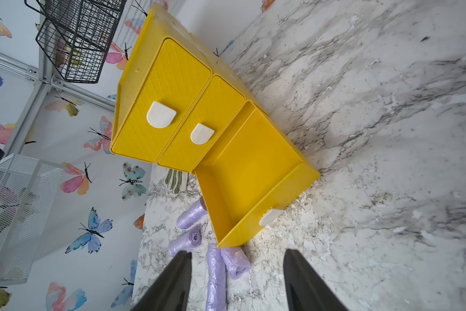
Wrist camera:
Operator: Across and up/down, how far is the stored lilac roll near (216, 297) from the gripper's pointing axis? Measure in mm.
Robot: left: 30, then down: 250
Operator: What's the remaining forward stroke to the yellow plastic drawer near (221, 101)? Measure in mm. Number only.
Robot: 234
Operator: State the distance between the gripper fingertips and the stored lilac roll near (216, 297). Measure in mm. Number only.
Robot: 277
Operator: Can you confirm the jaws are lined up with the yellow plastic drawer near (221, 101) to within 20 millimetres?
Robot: no
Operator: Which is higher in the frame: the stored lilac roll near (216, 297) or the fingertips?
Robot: the fingertips
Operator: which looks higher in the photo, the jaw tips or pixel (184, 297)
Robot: the jaw tips
